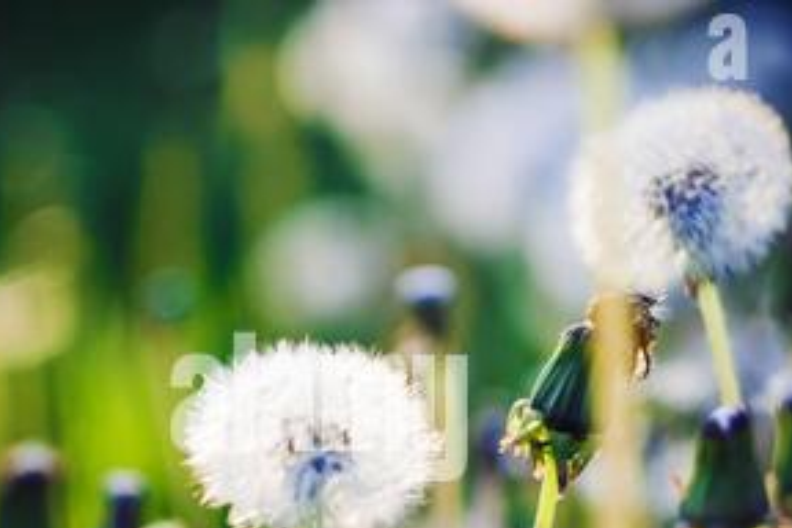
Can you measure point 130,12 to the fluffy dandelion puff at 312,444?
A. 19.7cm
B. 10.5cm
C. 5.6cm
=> B
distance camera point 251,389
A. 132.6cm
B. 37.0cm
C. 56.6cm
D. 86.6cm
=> B
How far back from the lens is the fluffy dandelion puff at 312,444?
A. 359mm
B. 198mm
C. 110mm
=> A
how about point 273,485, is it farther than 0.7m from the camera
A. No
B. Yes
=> A
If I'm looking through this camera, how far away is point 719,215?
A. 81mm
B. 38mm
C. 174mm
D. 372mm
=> D
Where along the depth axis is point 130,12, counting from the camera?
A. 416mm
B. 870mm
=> A
